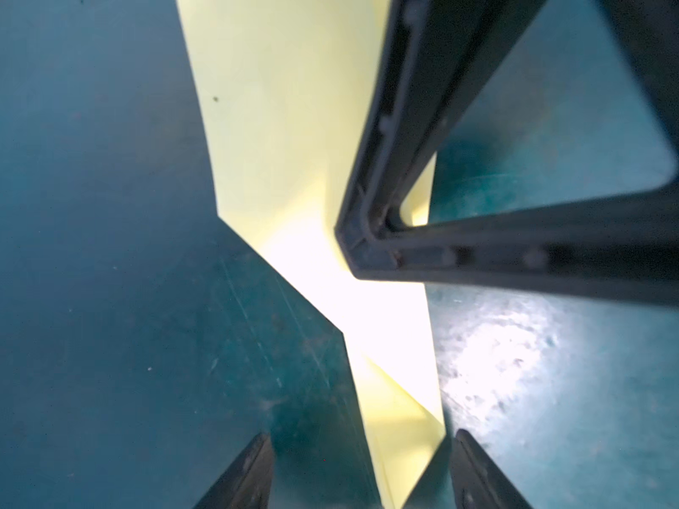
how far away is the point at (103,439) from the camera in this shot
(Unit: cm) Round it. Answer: 11 cm.
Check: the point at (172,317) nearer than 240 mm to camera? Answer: Yes.
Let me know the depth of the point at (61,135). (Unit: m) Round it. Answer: 0.11 m.
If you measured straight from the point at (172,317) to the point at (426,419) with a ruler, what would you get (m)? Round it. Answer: 0.10 m.
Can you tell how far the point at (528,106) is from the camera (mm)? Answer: 93 mm.
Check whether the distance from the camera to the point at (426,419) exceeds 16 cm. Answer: No.
